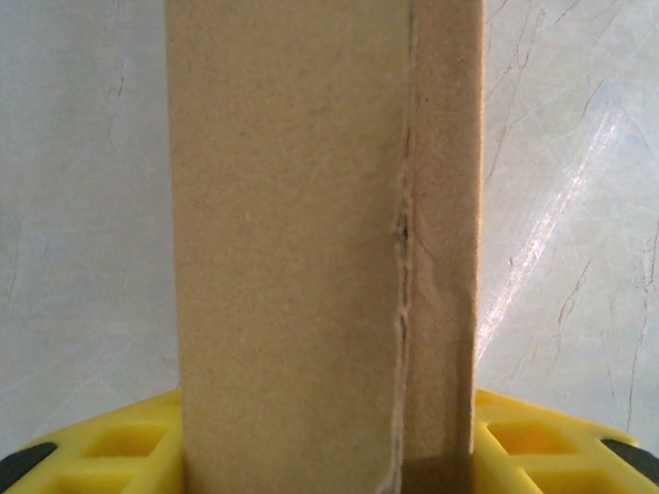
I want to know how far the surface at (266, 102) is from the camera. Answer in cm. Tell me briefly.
Around 6.1 centimetres.
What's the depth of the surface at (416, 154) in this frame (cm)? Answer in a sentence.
I'd estimate 6.0 centimetres.
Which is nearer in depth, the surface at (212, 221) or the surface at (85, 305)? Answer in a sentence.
I'd say the surface at (212, 221).
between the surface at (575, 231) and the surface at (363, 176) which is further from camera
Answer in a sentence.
The surface at (575, 231) is farther.
